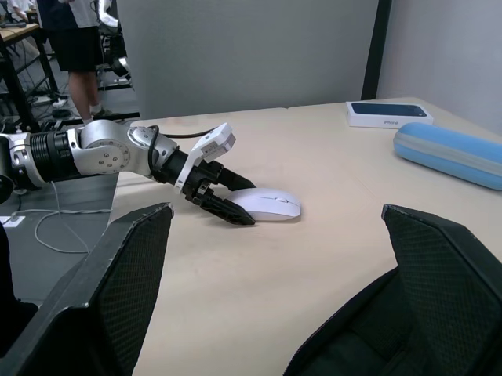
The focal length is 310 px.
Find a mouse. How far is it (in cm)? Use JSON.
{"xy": [265, 204], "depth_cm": 41.6}
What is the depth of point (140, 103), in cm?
77.3
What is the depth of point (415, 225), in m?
0.085
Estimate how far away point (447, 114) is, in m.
0.725
